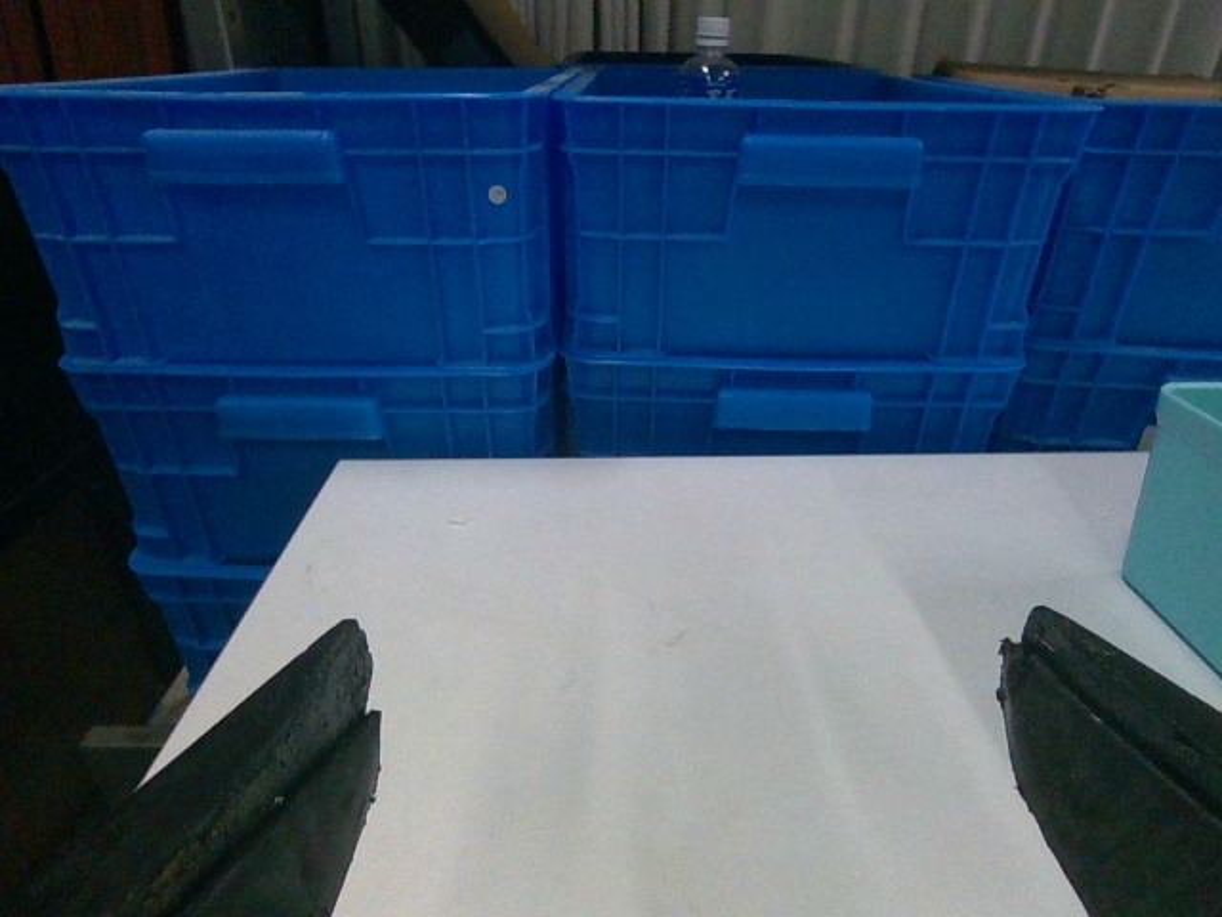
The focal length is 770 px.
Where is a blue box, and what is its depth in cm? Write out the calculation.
Position in the image: (837, 211)
Edges: (567, 211), (1052, 215)
Size in the image = √((1052 - 567)² + (215 - 211)²) = 485 px
True size ≈ 30.0 cm
Depth = focal length · true size / size in the image = 770 · 30.0 / 485 = 47.6 cm
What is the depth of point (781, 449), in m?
0.54
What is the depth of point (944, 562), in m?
0.42
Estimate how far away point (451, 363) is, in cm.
48.3
